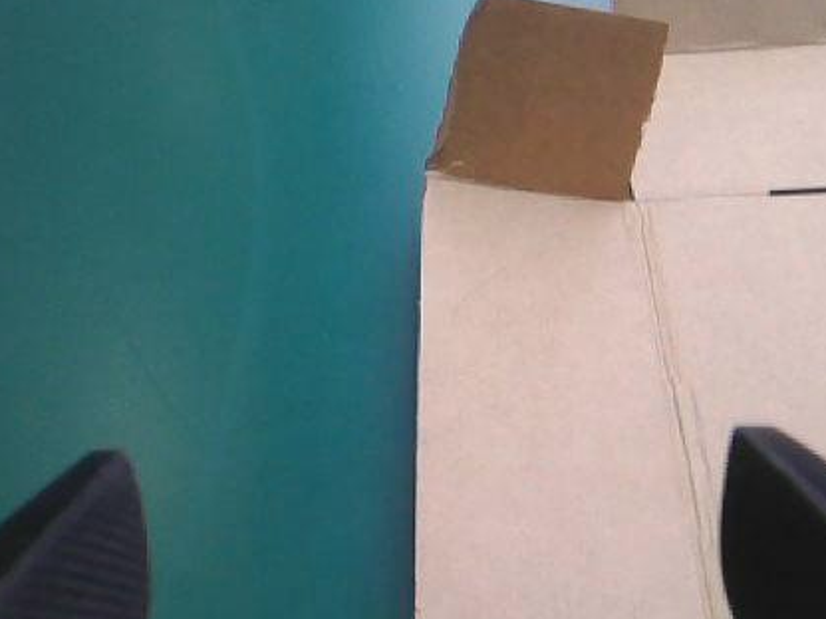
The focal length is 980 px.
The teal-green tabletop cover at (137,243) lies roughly 37 centimeters from the fingertips.
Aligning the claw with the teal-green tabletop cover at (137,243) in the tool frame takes 13 centimeters left and 9 centimeters down.
